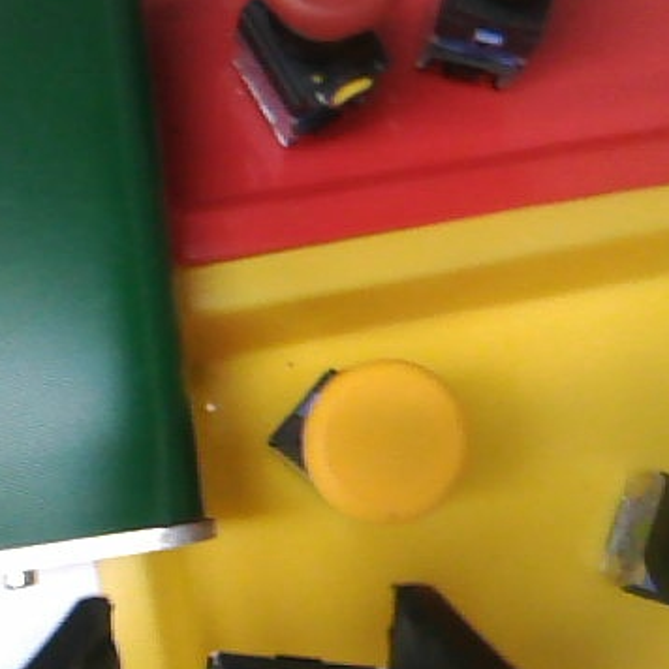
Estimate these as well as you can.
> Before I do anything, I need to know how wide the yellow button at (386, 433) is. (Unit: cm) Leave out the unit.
3.6
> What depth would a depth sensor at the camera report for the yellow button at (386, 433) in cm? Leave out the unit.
20.7
